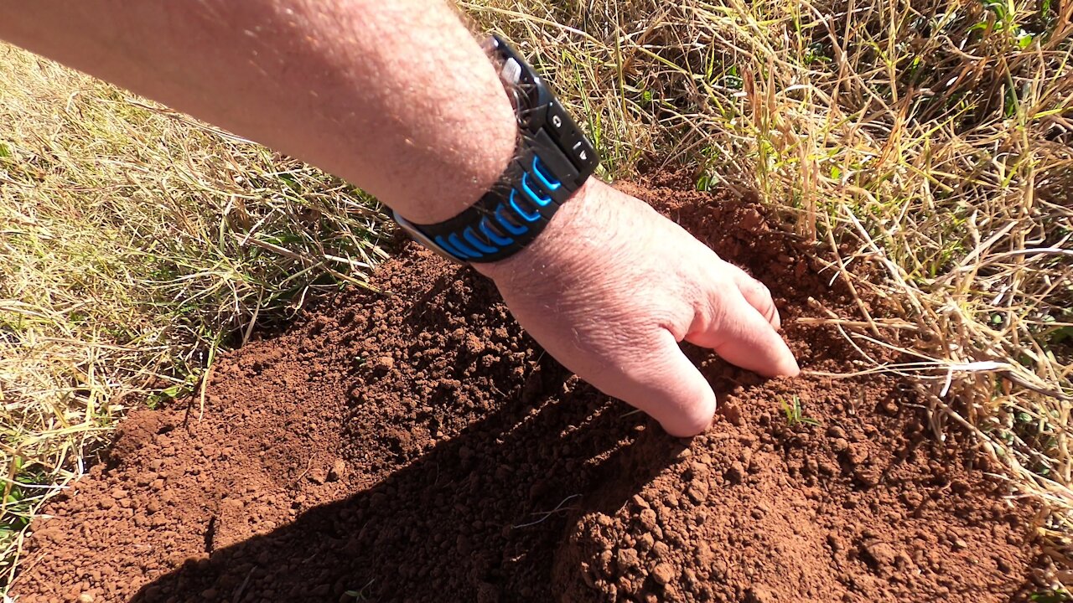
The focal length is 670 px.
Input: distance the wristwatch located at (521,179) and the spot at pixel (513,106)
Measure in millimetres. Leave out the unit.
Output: 36
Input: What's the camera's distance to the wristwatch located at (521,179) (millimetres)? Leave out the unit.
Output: 321
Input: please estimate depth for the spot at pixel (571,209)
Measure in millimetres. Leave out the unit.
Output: 345
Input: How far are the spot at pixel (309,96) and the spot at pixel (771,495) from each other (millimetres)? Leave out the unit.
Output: 319
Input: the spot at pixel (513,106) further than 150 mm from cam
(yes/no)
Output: Yes
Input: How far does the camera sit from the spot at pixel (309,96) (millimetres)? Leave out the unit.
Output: 267
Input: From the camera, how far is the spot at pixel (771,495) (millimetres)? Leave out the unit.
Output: 385
